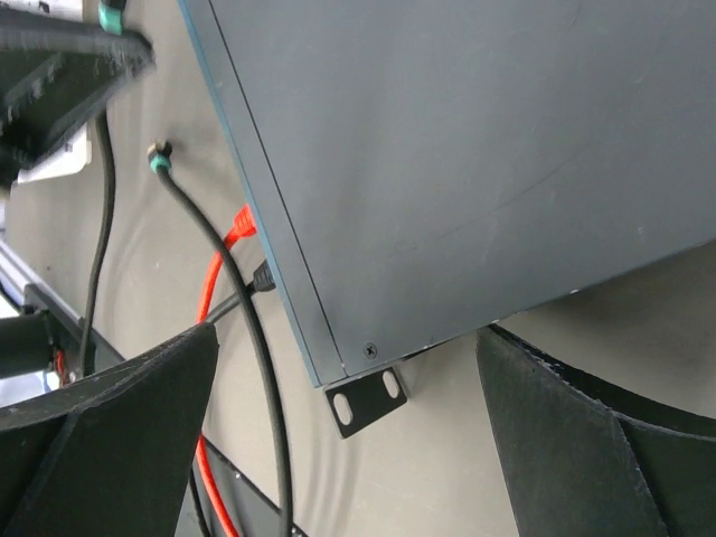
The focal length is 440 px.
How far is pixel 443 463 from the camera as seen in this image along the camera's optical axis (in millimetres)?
181

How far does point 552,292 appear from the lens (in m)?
0.106

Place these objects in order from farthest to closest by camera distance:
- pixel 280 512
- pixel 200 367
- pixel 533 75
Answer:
pixel 280 512, pixel 200 367, pixel 533 75

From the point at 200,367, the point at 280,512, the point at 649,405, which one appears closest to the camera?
the point at 649,405

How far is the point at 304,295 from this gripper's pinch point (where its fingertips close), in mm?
24

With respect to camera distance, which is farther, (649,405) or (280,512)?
(280,512)

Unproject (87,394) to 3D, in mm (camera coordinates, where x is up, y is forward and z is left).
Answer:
(-24, 85, 53)

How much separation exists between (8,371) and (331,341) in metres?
0.444

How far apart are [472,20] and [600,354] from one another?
4.19 inches

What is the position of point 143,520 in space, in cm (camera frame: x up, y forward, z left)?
(-5.5, 9.6, 4.7)

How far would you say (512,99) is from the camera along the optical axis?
0.109 metres

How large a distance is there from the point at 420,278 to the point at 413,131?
4.3 cm

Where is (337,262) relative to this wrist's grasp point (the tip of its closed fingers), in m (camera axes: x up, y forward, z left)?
(0.024, 0.003, 0.003)

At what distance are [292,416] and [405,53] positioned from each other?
19.0 centimetres

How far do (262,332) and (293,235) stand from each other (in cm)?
10.0

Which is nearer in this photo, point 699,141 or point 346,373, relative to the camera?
point 699,141

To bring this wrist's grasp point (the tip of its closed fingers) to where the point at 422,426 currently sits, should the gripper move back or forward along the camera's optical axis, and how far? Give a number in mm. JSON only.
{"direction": "forward", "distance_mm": 37}

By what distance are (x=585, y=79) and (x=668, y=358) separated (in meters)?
0.085

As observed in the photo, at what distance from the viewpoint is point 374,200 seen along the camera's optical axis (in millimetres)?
139

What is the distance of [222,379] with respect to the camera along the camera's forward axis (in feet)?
0.934

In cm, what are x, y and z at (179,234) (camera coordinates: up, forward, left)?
(2.6, 30.2, 12.3)

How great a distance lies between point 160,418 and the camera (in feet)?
0.341

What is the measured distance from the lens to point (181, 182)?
293 mm

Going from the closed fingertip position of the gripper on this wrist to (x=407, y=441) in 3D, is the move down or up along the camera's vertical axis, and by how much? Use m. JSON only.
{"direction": "down", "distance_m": 0.054}

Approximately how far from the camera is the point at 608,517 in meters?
0.074

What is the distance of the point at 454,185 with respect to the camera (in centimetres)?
12.1

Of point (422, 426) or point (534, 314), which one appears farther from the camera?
point (422, 426)
